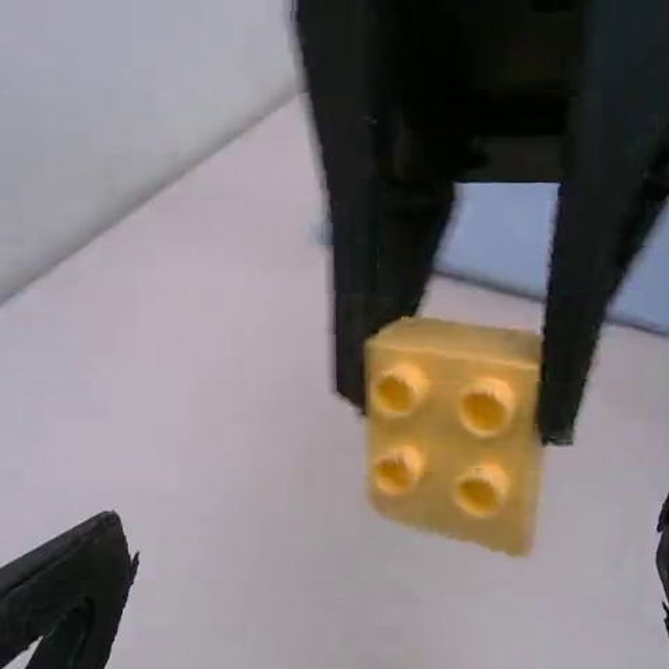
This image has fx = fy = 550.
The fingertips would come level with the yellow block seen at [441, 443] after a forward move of 0.7 cm.
